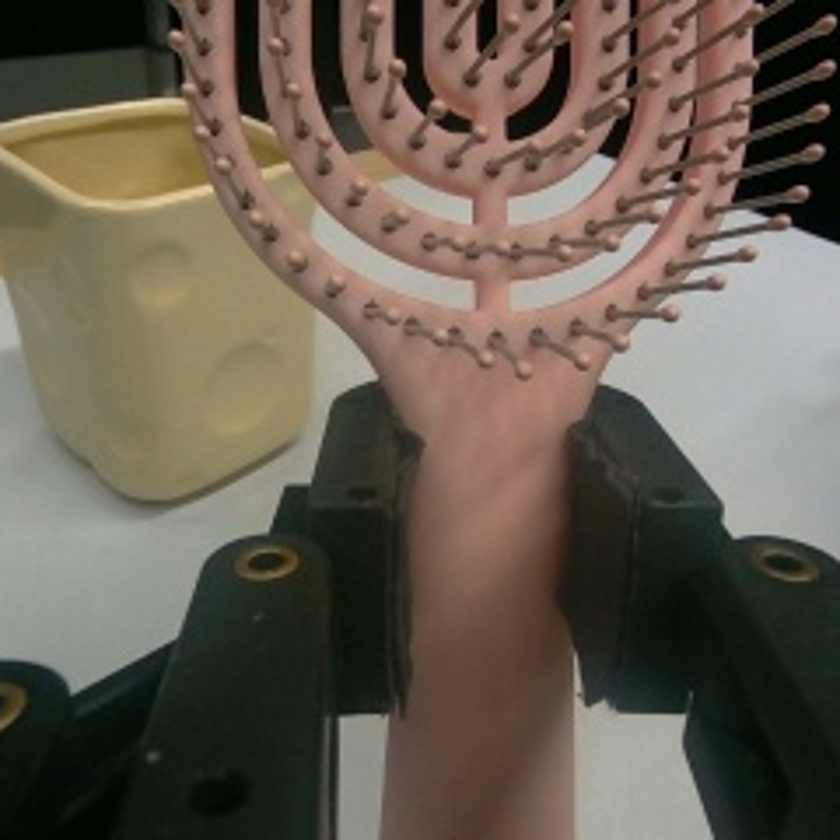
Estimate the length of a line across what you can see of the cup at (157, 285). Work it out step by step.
Real size ≈ 13.3 cm
Endpoints: (110, 105), (210, 488)
Size in pixels = √((210 - 110)² + (488 - 105)²) = 396 px
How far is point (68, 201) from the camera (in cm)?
19.4
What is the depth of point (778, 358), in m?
0.377
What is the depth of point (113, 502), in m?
0.261
